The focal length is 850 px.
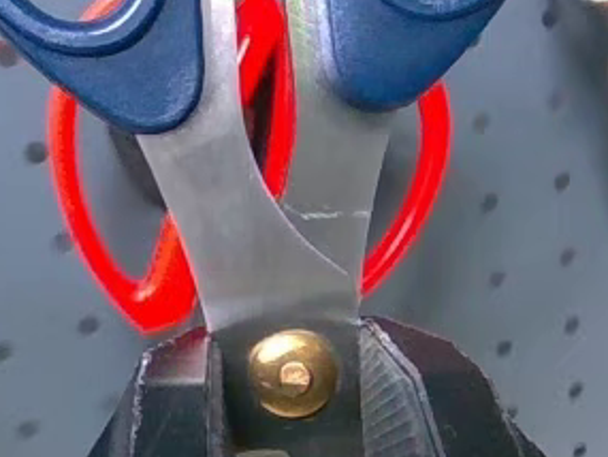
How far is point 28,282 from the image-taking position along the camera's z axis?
0.222m

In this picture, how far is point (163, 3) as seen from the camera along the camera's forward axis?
0.273 feet

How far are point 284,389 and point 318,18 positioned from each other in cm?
4.1

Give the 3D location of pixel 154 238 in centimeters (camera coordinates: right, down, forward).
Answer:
(-4.0, 0.3, 22.3)

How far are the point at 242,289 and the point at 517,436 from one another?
34mm

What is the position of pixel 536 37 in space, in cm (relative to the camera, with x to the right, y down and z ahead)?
(6.5, -5.3, 24.8)

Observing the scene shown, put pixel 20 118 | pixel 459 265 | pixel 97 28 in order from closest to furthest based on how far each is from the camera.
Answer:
pixel 97 28 < pixel 20 118 < pixel 459 265

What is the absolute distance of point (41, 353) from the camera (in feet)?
0.752

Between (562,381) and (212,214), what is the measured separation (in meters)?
0.224

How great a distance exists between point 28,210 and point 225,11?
146 millimetres

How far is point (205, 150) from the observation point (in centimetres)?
8.9

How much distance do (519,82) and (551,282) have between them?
2.61 inches

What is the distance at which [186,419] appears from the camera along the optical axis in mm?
76

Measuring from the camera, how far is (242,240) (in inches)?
3.65

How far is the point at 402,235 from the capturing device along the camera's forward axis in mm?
222

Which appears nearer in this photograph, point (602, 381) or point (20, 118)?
point (20, 118)

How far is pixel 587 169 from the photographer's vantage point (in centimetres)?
26.7

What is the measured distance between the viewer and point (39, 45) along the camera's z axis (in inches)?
3.18

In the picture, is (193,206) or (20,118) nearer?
(193,206)

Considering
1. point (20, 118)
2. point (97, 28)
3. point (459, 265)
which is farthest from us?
point (459, 265)

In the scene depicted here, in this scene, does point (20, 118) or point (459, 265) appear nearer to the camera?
point (20, 118)

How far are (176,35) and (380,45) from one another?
0.021 metres

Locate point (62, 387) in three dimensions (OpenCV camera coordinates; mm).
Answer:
(-69, 46, 234)
